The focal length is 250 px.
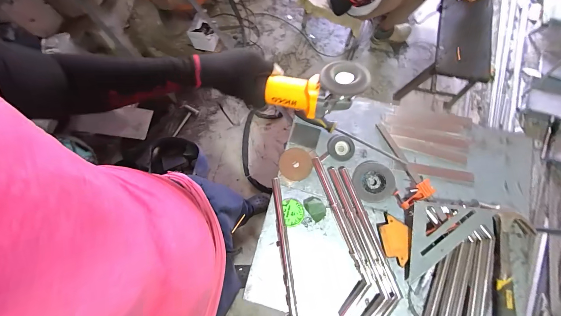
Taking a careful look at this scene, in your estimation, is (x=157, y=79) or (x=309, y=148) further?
(x=309, y=148)

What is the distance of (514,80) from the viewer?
1.668 metres

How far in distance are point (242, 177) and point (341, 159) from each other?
3.226ft

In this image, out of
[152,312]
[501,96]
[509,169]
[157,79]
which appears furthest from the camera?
[501,96]

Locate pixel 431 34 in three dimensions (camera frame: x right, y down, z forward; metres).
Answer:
(1.052, -0.855, 1.707)

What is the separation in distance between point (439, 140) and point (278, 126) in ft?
3.498

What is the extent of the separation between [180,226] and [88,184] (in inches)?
5.78

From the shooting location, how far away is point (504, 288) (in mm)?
524

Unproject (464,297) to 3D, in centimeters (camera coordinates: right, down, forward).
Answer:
(41.4, 31.4, 55.2)

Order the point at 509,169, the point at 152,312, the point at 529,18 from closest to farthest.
the point at 152,312
the point at 509,169
the point at 529,18

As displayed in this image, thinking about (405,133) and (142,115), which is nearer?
(405,133)

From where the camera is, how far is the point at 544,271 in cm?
133.9

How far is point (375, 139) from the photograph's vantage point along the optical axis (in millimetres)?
641

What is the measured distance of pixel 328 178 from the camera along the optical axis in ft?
1.987

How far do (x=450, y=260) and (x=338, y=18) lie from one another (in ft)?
4.915

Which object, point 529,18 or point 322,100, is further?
point 529,18

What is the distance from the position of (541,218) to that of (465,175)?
1.267 m

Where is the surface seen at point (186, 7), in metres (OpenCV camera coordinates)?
(-0.459, -0.732, 1.199)

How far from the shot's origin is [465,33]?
1265mm

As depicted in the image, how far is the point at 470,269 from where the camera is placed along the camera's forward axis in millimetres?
556

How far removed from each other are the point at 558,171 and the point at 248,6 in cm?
234.8

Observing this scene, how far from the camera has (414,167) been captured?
61.4 centimetres

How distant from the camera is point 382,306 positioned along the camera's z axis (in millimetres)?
531
